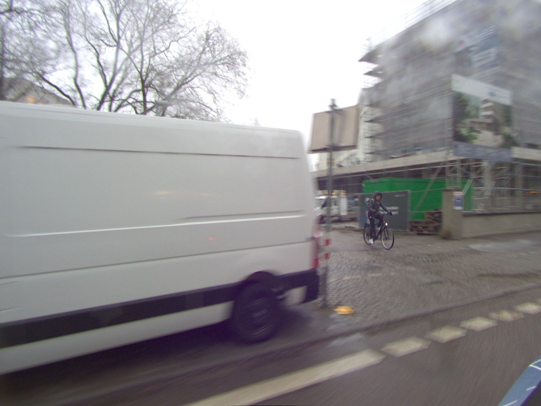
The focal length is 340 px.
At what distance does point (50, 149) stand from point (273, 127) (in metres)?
2.31

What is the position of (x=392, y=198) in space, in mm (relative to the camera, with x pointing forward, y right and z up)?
(16346, 5958, 235)

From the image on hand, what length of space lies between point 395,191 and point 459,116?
4.11 metres

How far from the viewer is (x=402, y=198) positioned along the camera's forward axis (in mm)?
15782

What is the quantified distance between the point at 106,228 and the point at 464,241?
1319 cm

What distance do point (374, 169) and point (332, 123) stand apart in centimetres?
3451

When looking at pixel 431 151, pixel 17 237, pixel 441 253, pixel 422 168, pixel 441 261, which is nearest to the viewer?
pixel 17 237

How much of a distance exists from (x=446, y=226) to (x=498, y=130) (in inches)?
243

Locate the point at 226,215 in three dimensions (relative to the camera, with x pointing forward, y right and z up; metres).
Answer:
(3.62, -0.48, -0.13)

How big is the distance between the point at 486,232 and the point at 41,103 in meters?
16.2

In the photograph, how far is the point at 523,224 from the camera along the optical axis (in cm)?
1592

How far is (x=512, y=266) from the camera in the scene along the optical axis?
27.3 feet

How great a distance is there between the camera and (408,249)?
10.6 meters

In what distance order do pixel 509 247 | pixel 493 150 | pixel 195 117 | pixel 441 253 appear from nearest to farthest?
pixel 195 117 → pixel 441 253 → pixel 509 247 → pixel 493 150

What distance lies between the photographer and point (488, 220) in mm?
14510

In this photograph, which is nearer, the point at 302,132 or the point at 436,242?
the point at 302,132

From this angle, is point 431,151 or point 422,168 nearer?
point 431,151

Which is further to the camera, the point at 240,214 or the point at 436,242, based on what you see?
the point at 436,242

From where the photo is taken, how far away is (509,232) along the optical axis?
15.2 metres

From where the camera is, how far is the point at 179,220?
11.0 feet

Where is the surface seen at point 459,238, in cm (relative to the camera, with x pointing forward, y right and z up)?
(1333, 749, -135)

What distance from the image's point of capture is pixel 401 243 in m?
11.8

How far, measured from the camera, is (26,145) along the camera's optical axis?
2.76m
